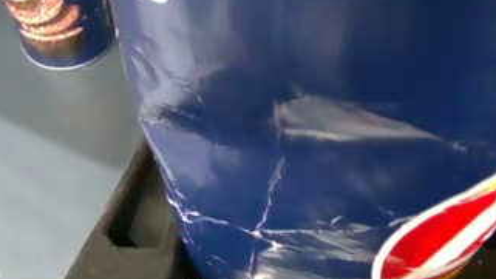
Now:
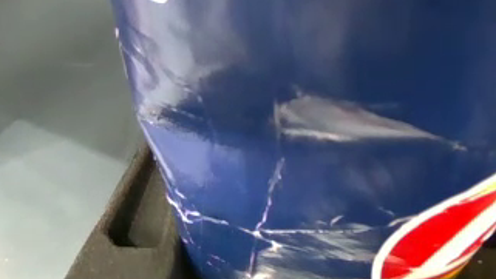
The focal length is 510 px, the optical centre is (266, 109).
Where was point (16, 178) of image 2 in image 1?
[10, 187]
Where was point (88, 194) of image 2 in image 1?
[86, 204]
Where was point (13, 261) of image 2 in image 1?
[8, 275]
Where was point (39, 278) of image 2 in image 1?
out of view
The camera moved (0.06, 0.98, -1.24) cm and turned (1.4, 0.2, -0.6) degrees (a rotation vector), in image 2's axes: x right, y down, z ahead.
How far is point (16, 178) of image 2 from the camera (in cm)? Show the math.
In image 1: (10, 187)
Lens distortion: small
Without the rotation = (10, 187) rotated by (-1.4, -0.2, 0.6) degrees = (6, 197)
Parallax in y = 197 - 178 = 19 px
Pixels from centre = 197 - 109 = 88 px
Depth = (focal length * move down - pixels from centre * move ahead) / parallax = (510 * 0.98 - 88 * (-1.24)) / 19 = (499.8 - (-109.12)) / 19 = 608.92 / 19 = 32.0 cm
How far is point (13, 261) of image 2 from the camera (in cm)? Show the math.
In image 1: (8, 275)
Lens distortion: small
Without the rotation = (8, 275) rotated by (-1.4, -0.2, 0.6) degrees = (2, 286)
Parallax in y = 286 - 261 = 25 px
Pixels from centre = 286 - 109 = 177 px
Depth = (focal length * move down - pixels from centre * move ahead) / parallax = (510 * 0.98 - 177 * (-1.24)) / 25 = (499.8 - (-219.48)) / 25 = 719.28 / 25 = 28.8 cm
